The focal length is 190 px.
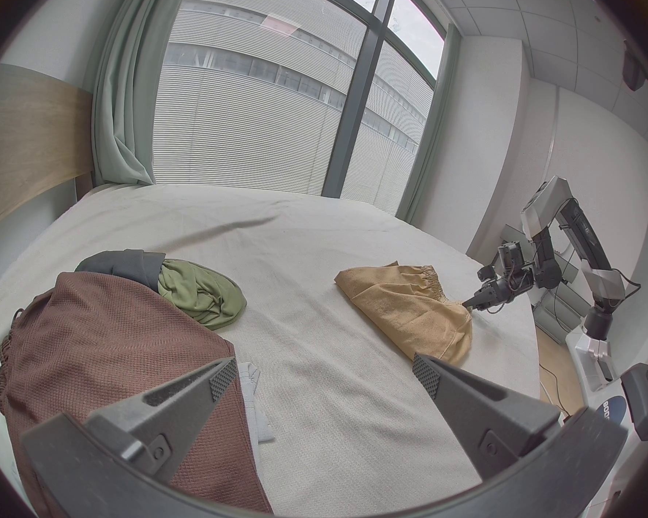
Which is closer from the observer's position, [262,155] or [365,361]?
[365,361]

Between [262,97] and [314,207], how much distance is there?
31.08 inches

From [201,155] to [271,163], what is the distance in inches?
17.91

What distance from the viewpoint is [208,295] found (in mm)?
224

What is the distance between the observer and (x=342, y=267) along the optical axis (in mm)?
444

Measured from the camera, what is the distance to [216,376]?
6.9cm

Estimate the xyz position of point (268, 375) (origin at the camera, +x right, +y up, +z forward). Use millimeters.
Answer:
(-62, -130, 185)

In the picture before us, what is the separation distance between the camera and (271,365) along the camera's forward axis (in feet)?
0.644

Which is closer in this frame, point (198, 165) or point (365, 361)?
point (365, 361)

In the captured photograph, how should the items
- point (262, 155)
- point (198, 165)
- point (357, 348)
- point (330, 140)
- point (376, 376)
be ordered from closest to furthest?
1. point (376, 376)
2. point (357, 348)
3. point (198, 165)
4. point (262, 155)
5. point (330, 140)

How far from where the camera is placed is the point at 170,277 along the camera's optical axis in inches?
8.19

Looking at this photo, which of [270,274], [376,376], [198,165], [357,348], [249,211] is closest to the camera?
[376,376]

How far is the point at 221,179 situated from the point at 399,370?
1.246 metres

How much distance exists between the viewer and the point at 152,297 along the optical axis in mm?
174

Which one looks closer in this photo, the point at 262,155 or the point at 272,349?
the point at 272,349

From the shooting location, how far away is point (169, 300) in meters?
0.189

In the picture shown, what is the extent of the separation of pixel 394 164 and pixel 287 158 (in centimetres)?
110.3

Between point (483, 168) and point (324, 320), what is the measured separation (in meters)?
2.189

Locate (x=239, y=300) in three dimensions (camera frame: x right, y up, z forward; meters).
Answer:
(-0.120, -0.058, 0.251)

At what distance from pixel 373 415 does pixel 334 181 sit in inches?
60.38

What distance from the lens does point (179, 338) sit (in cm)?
16.0

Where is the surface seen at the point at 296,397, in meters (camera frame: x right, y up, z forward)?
(-0.029, -0.148, 0.172)

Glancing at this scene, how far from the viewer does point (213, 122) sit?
0.825m
